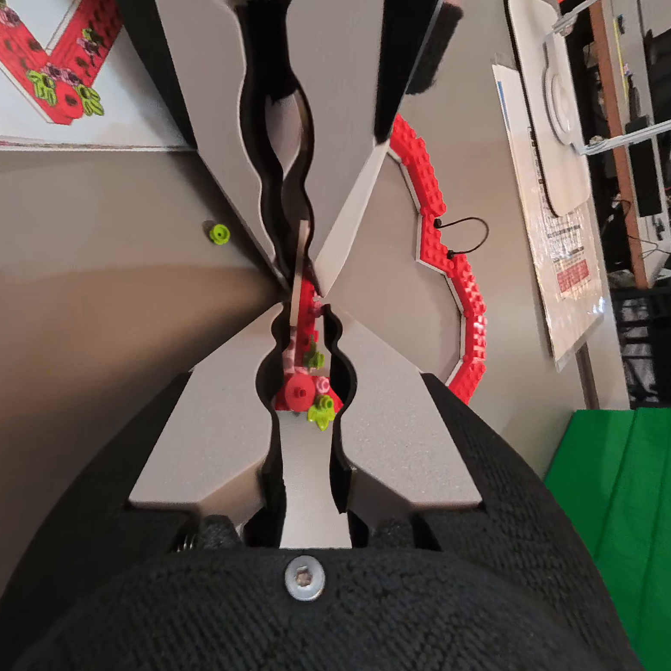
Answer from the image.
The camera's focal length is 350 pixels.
distance camera to pixel column 165, row 304 (cm)	12.0
distance from camera to pixel column 152, row 517 (cm)	5.9
distance camera to pixel column 301, row 320 (cm)	13.8
camera depth of pixel column 50, row 289 (cm)	9.8
